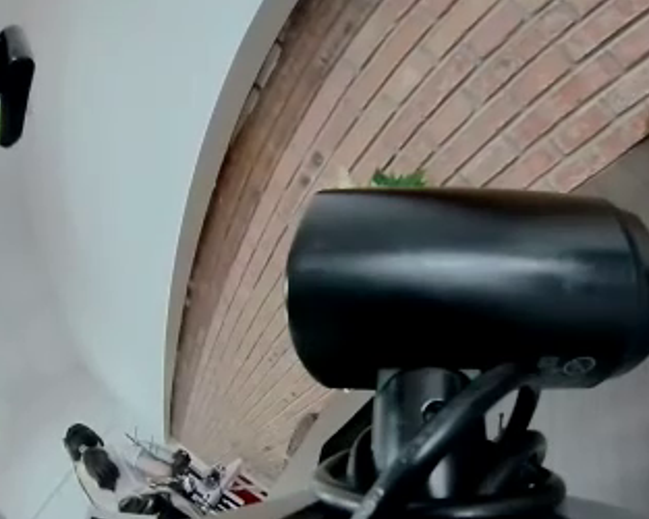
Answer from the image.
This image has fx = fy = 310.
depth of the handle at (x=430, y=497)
5.8cm

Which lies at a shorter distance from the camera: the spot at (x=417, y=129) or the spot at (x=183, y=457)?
the spot at (x=417, y=129)

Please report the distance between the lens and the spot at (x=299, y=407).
144.9cm

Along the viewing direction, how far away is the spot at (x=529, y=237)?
7.2cm

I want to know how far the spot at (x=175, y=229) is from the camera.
104.6cm

